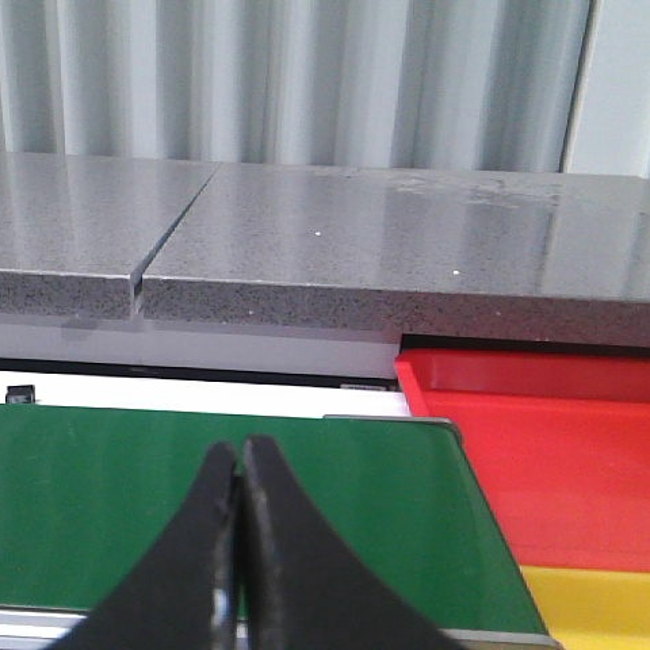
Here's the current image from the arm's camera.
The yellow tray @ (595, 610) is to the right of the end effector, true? Yes
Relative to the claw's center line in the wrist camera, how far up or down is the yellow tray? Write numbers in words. Down by nineteen centimetres
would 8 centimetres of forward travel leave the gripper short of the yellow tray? Yes
